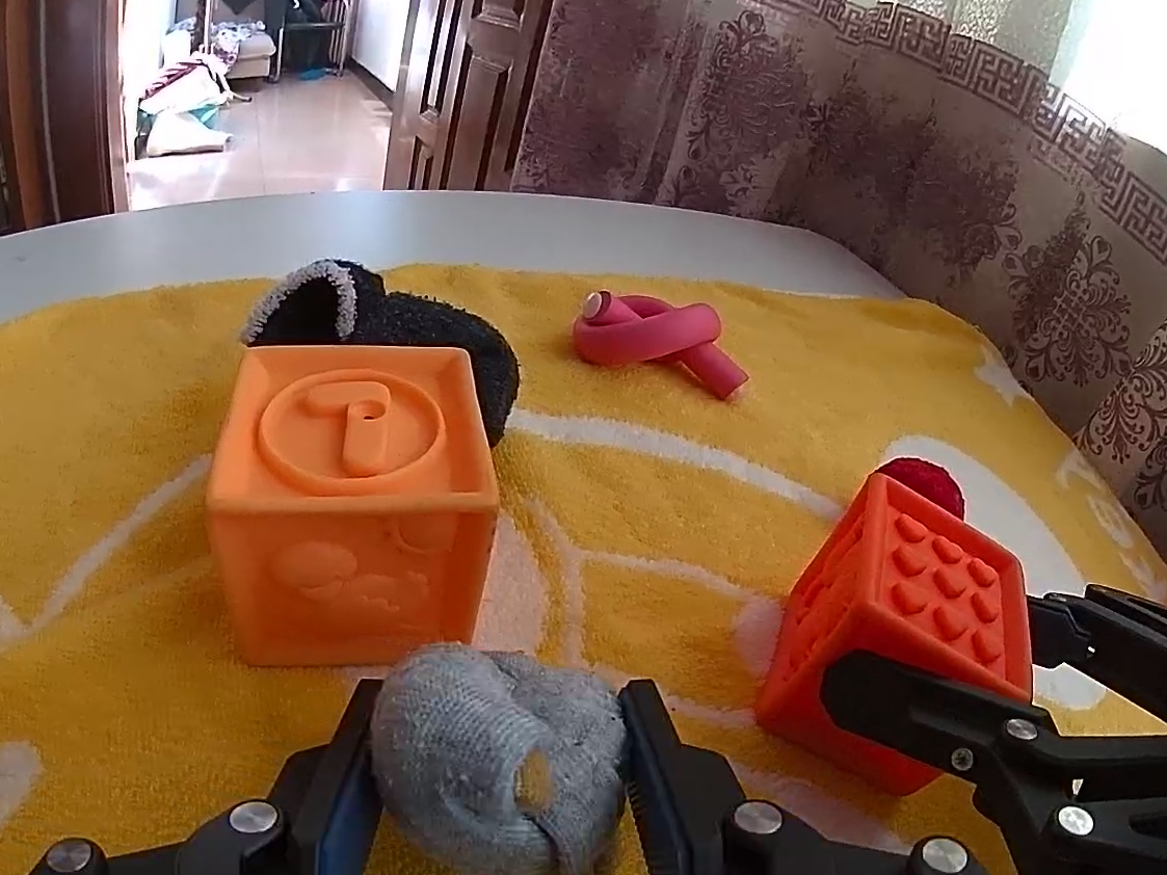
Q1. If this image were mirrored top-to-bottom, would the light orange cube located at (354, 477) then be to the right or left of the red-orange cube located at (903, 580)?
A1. left

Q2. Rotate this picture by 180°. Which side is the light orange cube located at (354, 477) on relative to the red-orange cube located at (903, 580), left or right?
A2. right

